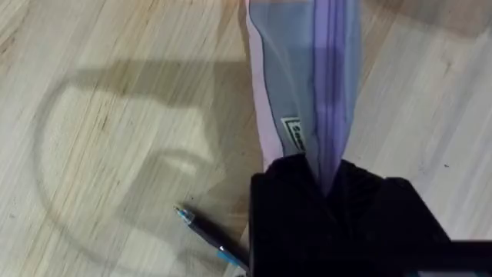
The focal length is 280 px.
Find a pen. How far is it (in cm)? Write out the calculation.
Position in the image: (205, 229)
Edge pixels: (208, 242), (220, 228)
Size in the image = √((220 - 208)² + (242 - 228)²) = 18 px
True size ≈ 1.6 cm
Distance from the camera = focal length · true size / size in the image = 280 · 1.6 / 18 = 24.9 cm
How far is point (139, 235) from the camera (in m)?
0.241
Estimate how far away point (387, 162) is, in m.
0.277
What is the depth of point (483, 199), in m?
0.302
